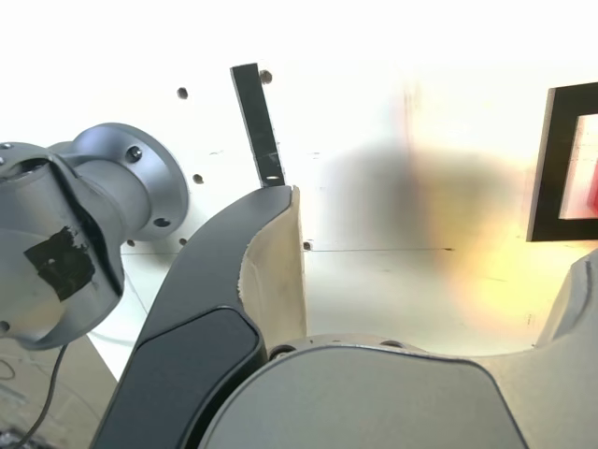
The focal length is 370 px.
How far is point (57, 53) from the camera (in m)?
0.266
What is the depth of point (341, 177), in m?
0.267
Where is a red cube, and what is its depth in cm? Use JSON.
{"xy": [592, 186], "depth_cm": 23.1}
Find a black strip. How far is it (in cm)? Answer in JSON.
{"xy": [258, 123], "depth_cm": 25.9}
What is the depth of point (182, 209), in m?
0.306
